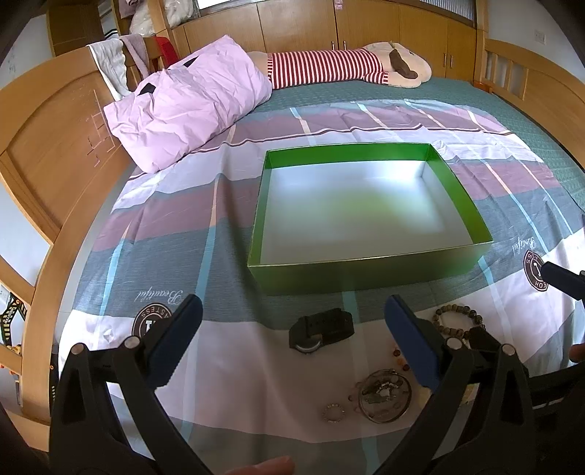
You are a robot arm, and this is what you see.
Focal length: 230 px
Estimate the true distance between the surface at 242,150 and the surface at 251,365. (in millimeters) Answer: 442 millimeters
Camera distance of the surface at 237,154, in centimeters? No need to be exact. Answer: 48 centimeters
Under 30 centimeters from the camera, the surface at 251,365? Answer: yep
